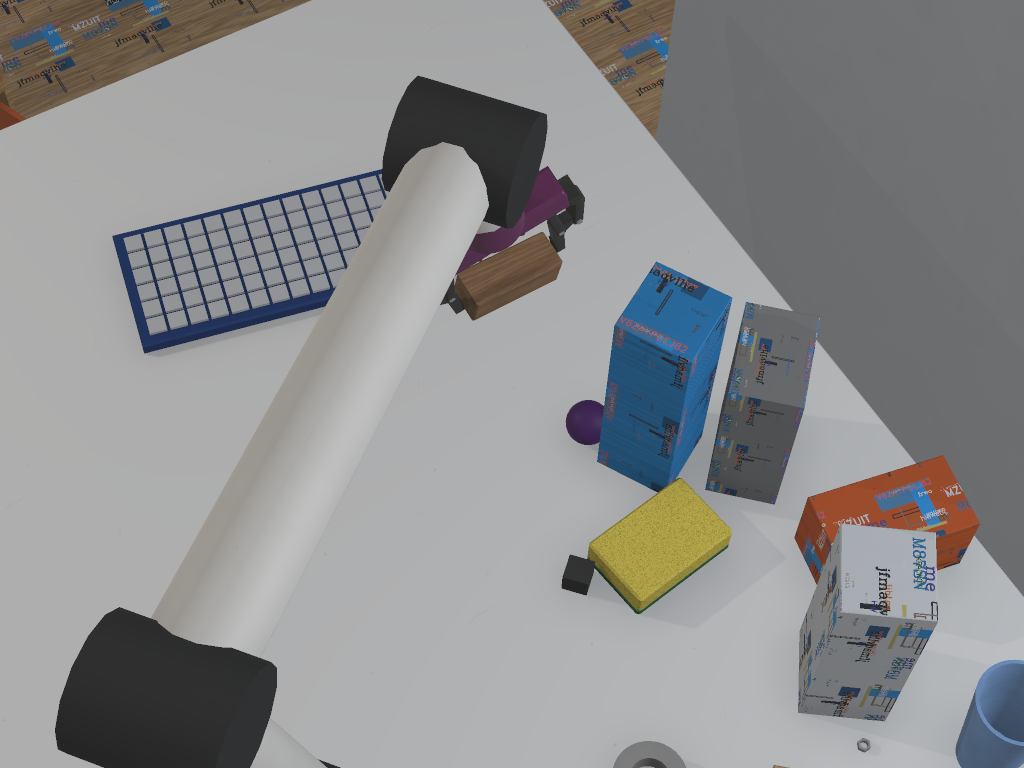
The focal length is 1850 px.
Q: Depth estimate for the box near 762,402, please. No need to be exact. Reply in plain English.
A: The camera sees the box near 762,402 at a depth of 5ft.
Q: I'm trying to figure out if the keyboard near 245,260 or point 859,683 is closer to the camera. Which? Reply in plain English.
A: Looking at the keyboard near 245,260 and point 859,683, the camera sits closer to point 859,683.
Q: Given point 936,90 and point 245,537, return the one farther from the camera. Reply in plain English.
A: Out of point 936,90 and point 245,537, the one further from the camera is point 936,90.
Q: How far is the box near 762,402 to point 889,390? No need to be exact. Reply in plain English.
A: In the real scene, the box near 762,402 and point 889,390 are separated by 3ft, point to point.
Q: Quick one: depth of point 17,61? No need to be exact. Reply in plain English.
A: Judging by eye, point 17,61 is 10ft from the camera.
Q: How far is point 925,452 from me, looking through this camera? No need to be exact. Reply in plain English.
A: The distance between the camera and point 925,452 comes out to 7ft.
